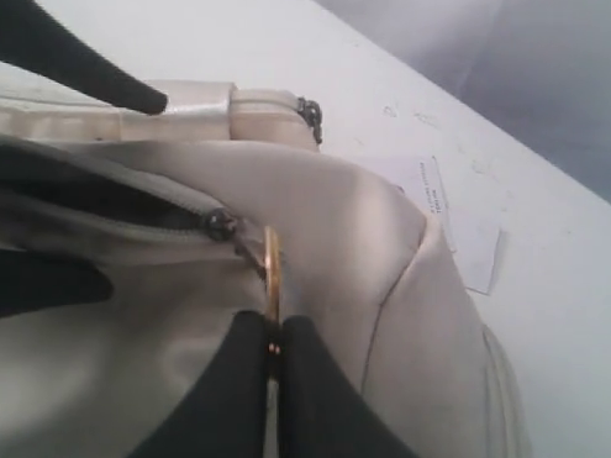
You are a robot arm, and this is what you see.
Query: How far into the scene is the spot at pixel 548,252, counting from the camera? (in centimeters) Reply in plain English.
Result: Along the camera's viewing axis, the spot at pixel 548,252 is 37.8 centimeters out.
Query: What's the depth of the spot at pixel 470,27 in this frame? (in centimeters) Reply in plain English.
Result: The spot at pixel 470,27 appears at a camera distance of 48.8 centimeters.
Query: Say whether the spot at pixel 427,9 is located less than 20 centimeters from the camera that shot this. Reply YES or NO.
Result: NO
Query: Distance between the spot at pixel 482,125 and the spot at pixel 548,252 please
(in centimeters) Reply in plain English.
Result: The direct distance between the spot at pixel 482,125 and the spot at pixel 548,252 works out to 9.4 centimeters.
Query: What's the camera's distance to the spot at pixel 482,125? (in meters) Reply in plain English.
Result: The range from the camera to the spot at pixel 482,125 is 0.412 meters.
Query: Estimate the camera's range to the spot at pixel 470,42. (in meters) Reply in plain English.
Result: Looking through the camera, the spot at pixel 470,42 is about 0.495 meters away.
